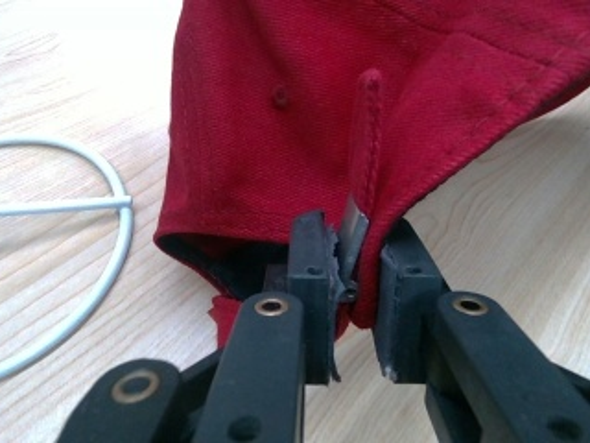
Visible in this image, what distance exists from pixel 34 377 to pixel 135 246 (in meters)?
0.065

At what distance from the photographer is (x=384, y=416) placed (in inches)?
5.93

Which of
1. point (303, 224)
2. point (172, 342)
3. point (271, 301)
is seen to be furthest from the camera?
point (172, 342)

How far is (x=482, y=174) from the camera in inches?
8.71

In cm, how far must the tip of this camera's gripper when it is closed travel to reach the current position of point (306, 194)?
2.3

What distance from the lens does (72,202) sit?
187mm

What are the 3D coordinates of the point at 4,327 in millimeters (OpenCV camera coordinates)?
(-120, 44, 166)

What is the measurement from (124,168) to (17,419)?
0.123m

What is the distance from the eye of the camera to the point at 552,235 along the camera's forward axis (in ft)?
0.655

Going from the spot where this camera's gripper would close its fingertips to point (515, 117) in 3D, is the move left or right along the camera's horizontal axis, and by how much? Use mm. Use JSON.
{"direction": "right", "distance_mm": 30}

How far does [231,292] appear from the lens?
150mm

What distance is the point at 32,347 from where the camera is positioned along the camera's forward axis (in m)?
0.157

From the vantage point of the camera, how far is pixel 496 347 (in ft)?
0.194

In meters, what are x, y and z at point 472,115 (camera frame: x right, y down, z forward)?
(0.037, -0.022, 0.082)

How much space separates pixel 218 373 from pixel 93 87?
0.250m

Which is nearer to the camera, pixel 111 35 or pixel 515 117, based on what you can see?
pixel 515 117

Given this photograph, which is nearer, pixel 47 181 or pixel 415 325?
pixel 415 325

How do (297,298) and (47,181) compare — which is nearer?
(297,298)

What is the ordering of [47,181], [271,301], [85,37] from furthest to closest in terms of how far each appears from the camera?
[85,37], [47,181], [271,301]

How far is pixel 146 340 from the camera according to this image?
6.51 inches

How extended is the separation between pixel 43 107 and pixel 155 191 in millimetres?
99

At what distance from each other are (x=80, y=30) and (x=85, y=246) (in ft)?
0.612

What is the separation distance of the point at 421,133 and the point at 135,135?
0.187 meters

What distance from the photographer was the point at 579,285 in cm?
18.4

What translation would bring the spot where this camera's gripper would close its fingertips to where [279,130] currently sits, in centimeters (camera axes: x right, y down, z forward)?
(-1.8, -3.5, 1.1)

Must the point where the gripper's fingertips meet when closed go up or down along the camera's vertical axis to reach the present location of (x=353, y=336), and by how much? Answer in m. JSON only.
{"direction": "down", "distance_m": 0.042}

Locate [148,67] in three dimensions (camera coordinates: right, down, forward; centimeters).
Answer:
(-9.7, -10.2, 26.6)
